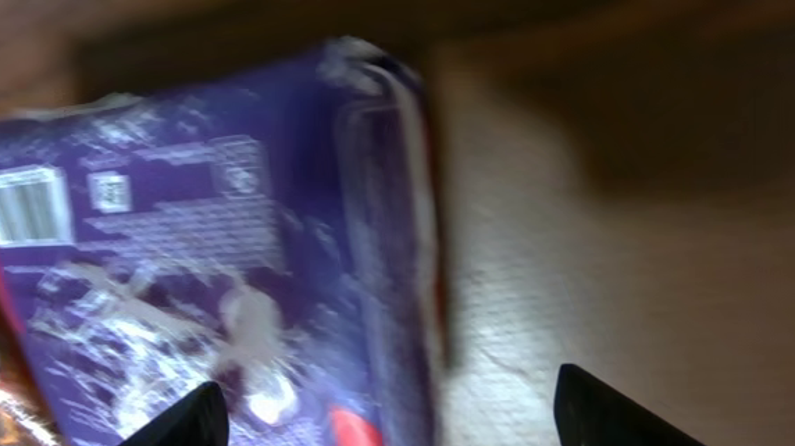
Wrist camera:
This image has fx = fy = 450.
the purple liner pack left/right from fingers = 4.7 cm to the left
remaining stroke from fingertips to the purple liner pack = 3.8 cm
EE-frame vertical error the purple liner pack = 2.9 cm up
